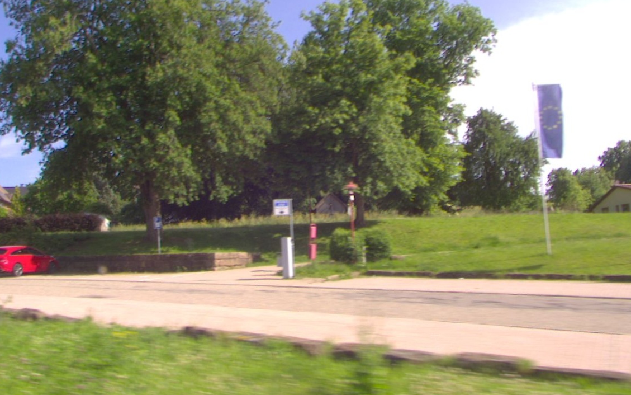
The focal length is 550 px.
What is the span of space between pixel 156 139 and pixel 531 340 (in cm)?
2189

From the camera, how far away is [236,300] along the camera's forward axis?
1481 centimetres

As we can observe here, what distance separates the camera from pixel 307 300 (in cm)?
1487

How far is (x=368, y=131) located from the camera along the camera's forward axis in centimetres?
3145

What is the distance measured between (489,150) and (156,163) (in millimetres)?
53909

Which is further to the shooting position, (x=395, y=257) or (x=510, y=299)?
(x=395, y=257)

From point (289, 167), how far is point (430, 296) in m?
17.4

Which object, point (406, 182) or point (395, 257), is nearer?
point (395, 257)

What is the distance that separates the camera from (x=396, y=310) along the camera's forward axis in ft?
41.5

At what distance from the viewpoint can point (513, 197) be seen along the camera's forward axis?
71150mm

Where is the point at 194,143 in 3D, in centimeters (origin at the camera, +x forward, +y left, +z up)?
(2765, 617, 261)

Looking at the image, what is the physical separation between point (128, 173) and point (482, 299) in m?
18.6

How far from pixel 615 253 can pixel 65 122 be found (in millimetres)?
27539

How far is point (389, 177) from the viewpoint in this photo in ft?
104

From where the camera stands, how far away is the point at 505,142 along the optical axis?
236ft

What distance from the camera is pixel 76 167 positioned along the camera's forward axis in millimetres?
31267

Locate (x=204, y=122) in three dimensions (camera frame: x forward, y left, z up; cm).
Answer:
(2711, 551, 354)

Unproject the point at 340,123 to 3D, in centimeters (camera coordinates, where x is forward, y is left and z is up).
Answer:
(2925, -124, 371)

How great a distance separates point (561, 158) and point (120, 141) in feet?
67.3

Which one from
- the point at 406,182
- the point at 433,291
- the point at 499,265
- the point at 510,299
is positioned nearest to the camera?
the point at 510,299

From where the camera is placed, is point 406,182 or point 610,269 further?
point 406,182

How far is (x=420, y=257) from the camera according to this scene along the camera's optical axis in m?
26.2

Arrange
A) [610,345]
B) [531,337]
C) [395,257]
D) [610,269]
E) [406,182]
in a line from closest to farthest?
[610,345] → [531,337] → [610,269] → [395,257] → [406,182]
